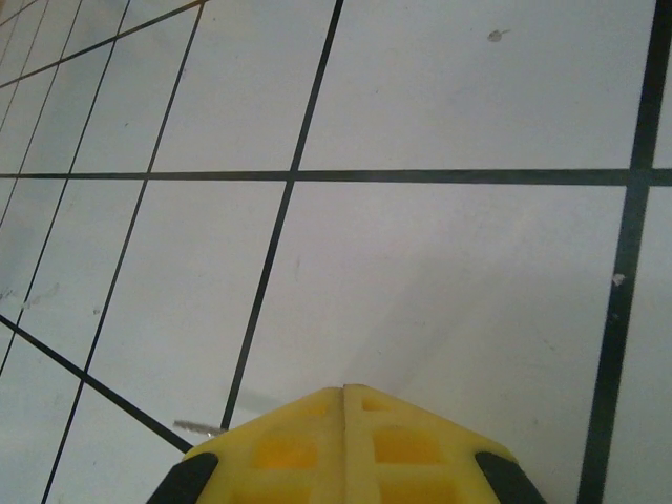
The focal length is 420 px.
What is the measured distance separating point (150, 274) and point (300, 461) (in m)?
0.135

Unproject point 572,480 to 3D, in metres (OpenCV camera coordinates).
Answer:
(0.046, 0.043, 0.079)

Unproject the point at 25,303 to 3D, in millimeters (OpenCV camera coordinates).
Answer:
(-192, 30, 255)

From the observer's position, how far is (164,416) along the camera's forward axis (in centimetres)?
15.3

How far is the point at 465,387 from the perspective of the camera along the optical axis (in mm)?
95

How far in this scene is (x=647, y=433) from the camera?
0.246 feet

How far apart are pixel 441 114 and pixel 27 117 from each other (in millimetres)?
385

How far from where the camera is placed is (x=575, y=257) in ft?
0.291

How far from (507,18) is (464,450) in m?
0.111

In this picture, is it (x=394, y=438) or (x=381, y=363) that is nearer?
(x=394, y=438)

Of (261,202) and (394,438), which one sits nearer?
(394,438)

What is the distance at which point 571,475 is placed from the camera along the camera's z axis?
80 mm

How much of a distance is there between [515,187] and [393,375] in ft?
0.182

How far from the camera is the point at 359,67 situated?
0.140 meters

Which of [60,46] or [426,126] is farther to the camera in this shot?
[60,46]

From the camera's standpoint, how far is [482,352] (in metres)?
0.095

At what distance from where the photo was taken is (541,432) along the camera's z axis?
8.4 cm

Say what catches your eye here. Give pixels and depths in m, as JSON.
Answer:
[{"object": "short silver blade", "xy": [197, 427], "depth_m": 0.141}]
